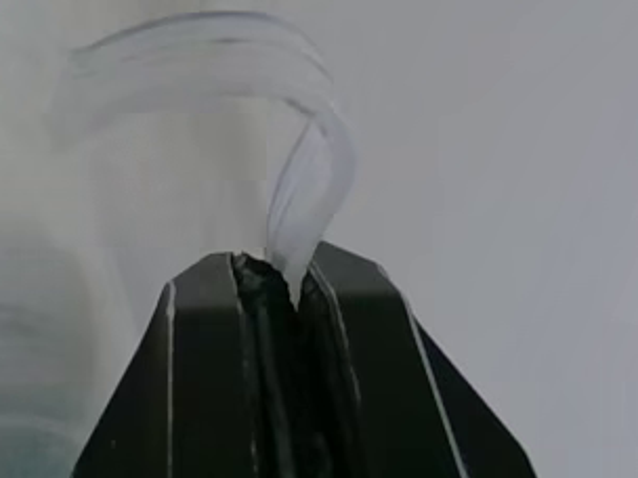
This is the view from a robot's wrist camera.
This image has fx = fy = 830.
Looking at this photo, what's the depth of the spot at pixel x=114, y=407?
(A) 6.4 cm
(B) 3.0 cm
A
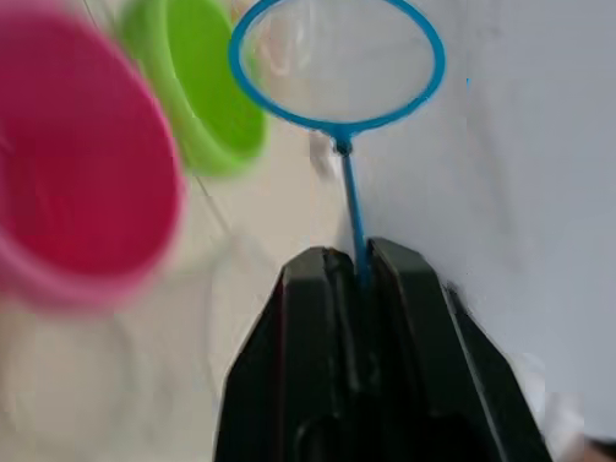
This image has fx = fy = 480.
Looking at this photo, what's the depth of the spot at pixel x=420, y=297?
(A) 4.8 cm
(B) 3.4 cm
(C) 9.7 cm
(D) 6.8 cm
D
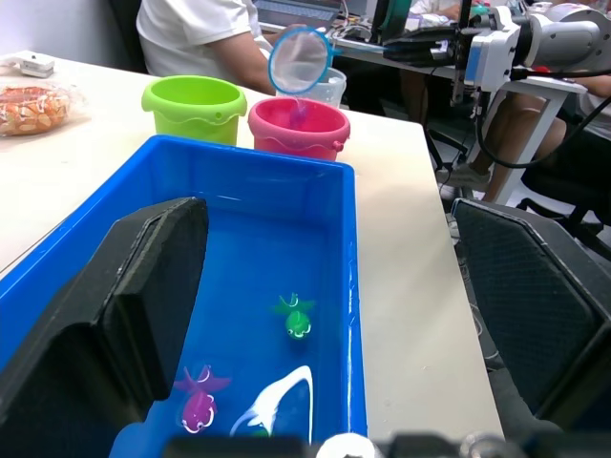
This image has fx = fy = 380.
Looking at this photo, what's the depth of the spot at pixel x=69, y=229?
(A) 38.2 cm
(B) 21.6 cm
B
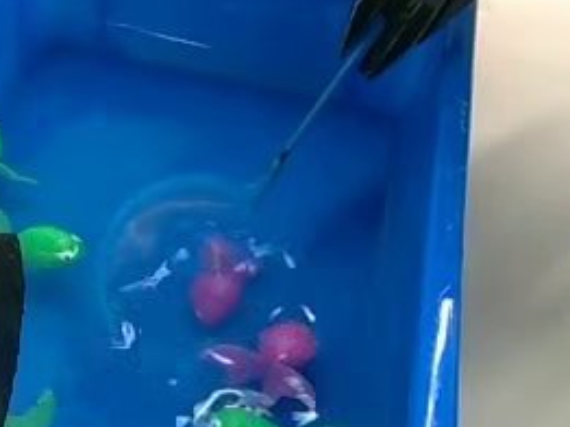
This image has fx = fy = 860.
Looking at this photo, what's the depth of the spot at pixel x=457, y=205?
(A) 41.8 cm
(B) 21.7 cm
B
